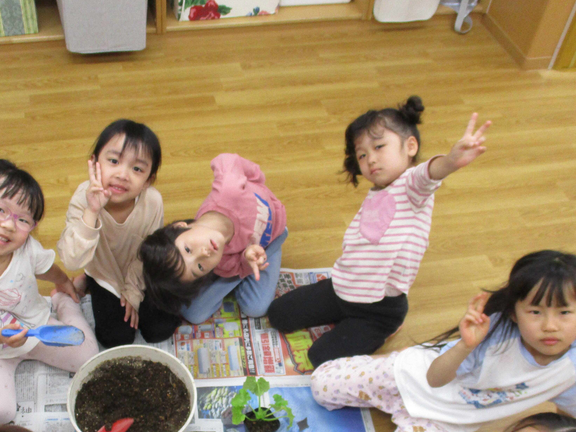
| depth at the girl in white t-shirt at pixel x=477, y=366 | 5.7 ft |
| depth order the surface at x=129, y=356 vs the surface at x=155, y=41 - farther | The surface at x=155, y=41 |
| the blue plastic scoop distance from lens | 5.9 ft |
